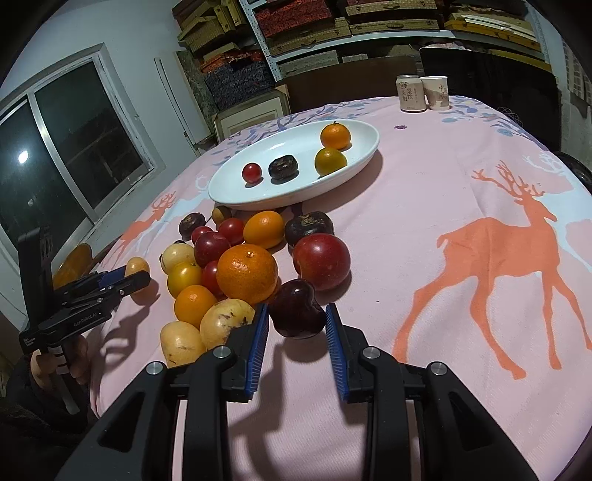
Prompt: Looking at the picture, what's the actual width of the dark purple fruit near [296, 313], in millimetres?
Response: about 26 millimetres

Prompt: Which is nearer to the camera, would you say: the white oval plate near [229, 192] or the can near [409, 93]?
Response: the white oval plate

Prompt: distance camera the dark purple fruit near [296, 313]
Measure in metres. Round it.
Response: about 0.11 metres

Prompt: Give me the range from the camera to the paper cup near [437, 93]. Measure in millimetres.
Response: about 351 millimetres

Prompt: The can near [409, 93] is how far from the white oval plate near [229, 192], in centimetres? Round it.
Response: about 45 centimetres

